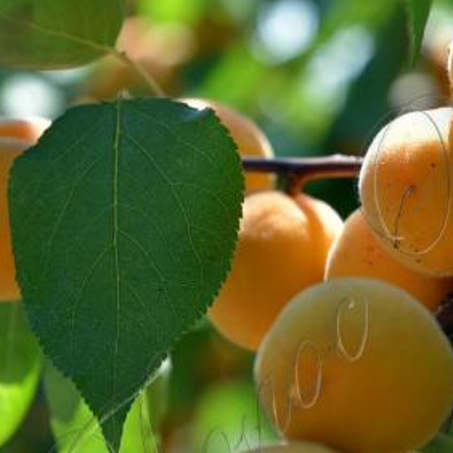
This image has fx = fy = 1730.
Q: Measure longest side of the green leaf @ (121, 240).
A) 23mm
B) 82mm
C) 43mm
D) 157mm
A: B
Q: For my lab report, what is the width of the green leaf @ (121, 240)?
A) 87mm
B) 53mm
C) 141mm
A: B
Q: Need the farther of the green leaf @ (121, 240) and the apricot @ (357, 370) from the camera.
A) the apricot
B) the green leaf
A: B
